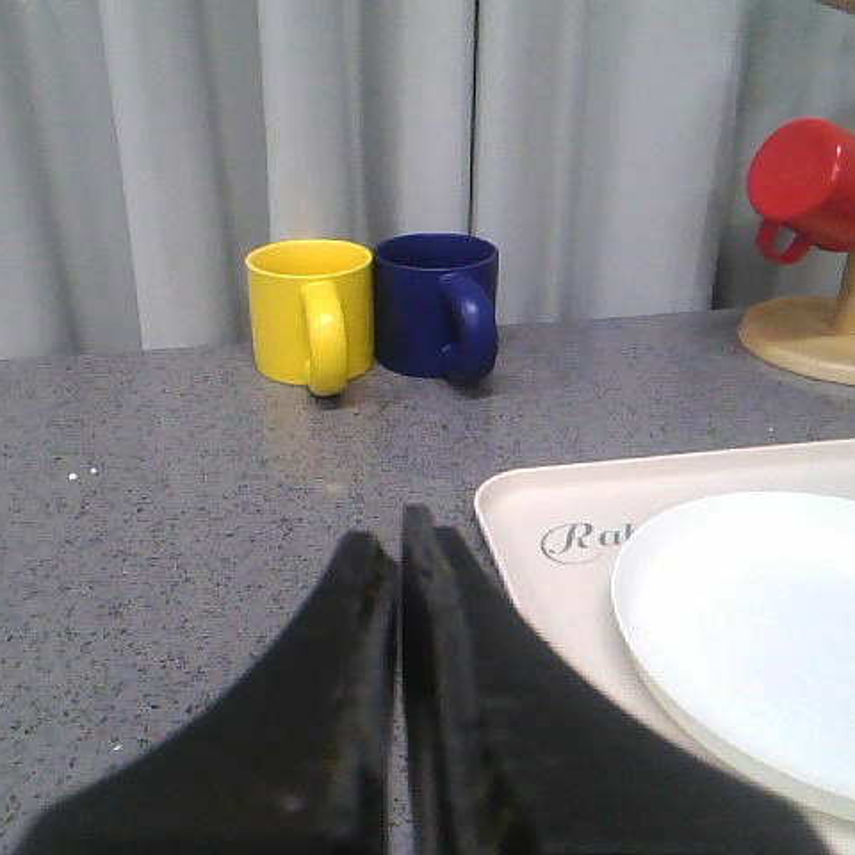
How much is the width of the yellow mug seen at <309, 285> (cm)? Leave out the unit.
8.4
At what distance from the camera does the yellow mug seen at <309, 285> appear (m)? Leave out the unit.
0.566
